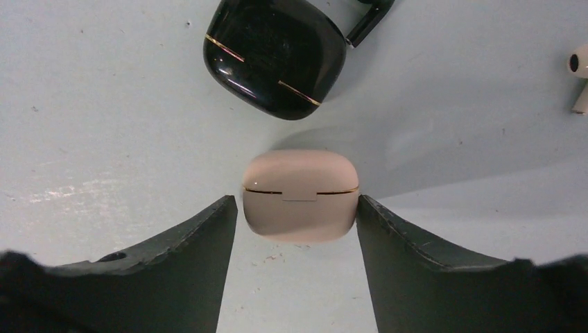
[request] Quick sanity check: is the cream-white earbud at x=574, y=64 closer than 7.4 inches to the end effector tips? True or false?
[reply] true
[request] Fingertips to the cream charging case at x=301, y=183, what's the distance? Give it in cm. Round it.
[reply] I'd put it at 2 centimetres.
